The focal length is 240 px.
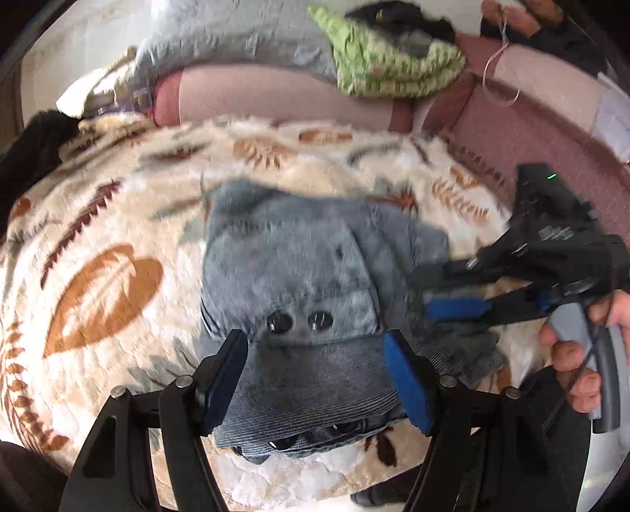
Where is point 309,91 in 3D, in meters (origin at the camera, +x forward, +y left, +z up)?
(0.523, 0.012, 0.487)

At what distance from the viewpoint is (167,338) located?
15.5 cm

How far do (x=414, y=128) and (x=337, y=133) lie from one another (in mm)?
365

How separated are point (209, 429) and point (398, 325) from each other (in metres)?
0.126

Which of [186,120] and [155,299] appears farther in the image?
[186,120]

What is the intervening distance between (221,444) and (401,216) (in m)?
0.240

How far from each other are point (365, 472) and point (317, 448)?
6.8cm

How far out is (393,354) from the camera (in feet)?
0.315

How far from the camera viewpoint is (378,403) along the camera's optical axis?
10.7 cm

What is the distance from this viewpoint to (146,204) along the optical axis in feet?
0.823

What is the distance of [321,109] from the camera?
0.564 metres

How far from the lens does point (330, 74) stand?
485 millimetres

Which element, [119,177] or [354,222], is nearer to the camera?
[354,222]

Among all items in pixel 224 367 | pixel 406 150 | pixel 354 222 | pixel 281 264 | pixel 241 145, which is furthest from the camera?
pixel 406 150

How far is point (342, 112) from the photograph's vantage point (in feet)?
1.901

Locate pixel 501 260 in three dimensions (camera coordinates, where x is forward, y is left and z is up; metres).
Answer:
(0.108, -0.109, 0.006)

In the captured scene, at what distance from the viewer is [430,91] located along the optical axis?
53.0 centimetres

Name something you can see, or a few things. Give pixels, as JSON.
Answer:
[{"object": "grey pillow", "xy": [236, 36]}, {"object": "pink mattress", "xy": [531, 130]}]
